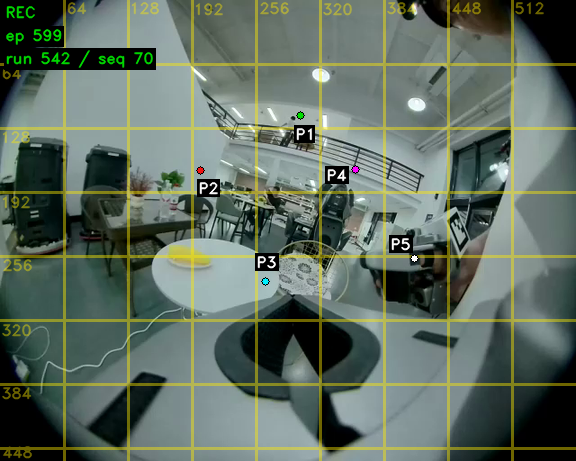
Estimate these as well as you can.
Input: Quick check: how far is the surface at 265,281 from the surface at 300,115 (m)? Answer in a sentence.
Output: Going straight from the surface at 265,281 to the surface at 300,115 covers 5.96 m.
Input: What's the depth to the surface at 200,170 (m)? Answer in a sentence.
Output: From where the picture was taken, the surface at 200,170 is about 2.72 m away.
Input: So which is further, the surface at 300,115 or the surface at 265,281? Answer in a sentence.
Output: Seen from the camera, of the surface at 300,115 and the surface at 265,281 the further one is the surface at 300,115.
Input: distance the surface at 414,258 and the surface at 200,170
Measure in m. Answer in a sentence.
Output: The estimated distance from the surface at 200,170 to the surface at 414,258 is 3.72 m.
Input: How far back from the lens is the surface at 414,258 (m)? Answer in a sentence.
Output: The surface at 414,258 appears at a camera distance of 0.14 m.
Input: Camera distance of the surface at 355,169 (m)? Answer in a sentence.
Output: The camera sees the surface at 355,169 at a depth of 4.04 m.
